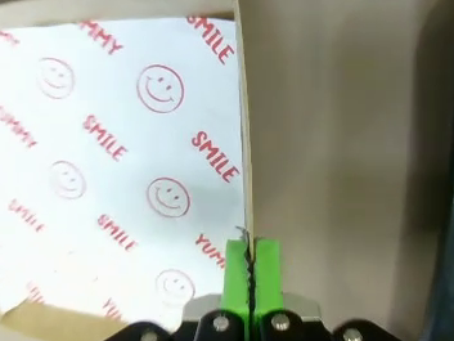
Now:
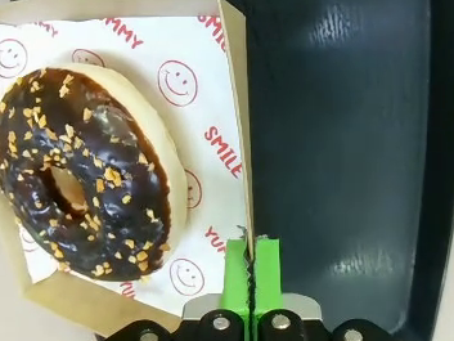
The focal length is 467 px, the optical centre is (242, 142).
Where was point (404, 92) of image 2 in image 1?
out of view
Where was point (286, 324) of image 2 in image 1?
on the gripper
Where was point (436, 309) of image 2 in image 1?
out of view
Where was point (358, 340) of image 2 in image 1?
on the gripper
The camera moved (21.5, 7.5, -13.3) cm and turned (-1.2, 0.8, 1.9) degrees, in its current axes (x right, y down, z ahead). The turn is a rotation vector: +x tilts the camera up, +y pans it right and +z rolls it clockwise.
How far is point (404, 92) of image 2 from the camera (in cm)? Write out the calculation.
Same point in image 1: out of view, so can't triangulate
Depth by eye: about 29.7 cm
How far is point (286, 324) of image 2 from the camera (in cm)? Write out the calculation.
Same point in image 1: it moves with the camera, so can't triangulate
Depth by eye: about 10.1 cm
